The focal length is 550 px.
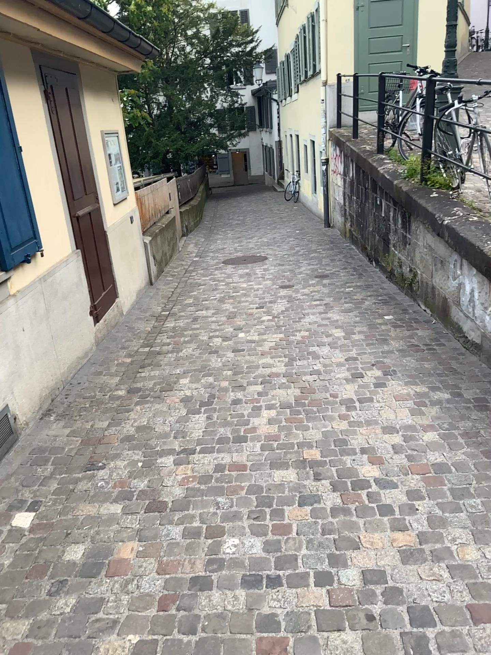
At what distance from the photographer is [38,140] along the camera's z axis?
13.1 ft

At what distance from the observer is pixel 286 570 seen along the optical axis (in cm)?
206

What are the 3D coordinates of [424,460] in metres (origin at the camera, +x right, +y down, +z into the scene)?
(0.89, 0.69, 2.69)

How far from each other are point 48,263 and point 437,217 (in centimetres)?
302

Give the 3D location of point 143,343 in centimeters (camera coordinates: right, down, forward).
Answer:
(-91, 20, 491)

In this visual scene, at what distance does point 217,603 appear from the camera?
193cm

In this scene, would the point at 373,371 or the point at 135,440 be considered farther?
the point at 373,371

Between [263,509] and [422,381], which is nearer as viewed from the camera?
[263,509]

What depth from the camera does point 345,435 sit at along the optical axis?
302 centimetres

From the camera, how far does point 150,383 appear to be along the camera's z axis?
13.1ft

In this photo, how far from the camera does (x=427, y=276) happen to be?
465 cm

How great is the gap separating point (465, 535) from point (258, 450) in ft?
3.69

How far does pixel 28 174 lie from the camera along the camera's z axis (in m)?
3.70

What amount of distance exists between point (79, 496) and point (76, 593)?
2.18 ft

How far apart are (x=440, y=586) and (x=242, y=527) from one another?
81 centimetres

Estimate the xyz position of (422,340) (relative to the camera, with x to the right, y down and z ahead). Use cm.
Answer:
(139, 16, 428)

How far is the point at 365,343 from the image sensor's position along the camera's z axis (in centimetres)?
434

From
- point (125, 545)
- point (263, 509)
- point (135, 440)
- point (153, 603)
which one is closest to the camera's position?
point (153, 603)

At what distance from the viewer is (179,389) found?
12.6 ft

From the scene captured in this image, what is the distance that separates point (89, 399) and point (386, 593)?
248 cm

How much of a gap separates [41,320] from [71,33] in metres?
2.22

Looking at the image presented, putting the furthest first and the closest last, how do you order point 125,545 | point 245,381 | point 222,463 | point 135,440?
1. point 245,381
2. point 135,440
3. point 222,463
4. point 125,545
